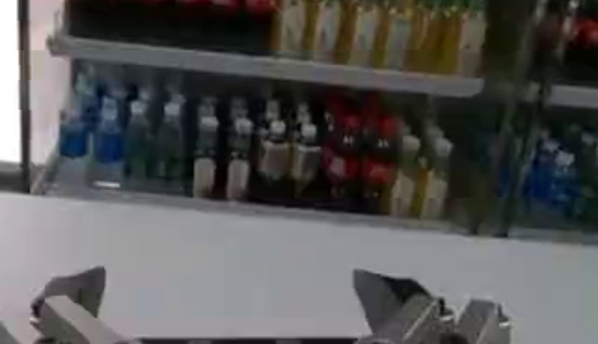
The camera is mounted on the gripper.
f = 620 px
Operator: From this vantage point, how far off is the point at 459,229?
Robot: 1.40 metres.
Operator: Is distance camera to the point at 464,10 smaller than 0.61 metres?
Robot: No.
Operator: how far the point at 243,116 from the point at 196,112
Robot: 0.10 metres.
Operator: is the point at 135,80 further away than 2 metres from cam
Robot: No.
